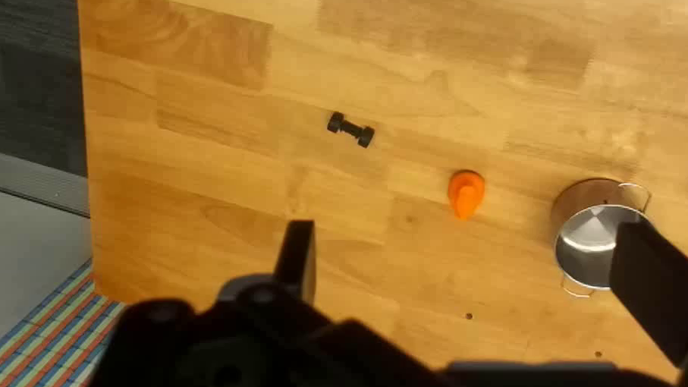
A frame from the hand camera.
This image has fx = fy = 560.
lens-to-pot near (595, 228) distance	57.9 centimeters.
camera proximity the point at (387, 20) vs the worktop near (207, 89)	The point at (387, 20).
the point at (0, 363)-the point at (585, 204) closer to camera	The point at (585, 204).
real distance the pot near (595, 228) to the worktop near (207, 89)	45.6 centimeters.
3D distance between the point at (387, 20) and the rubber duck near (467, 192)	19.6 centimeters.
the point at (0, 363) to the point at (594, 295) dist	116.9 centimeters.
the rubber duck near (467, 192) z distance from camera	58.5 centimeters.
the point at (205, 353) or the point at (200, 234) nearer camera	The point at (205, 353).
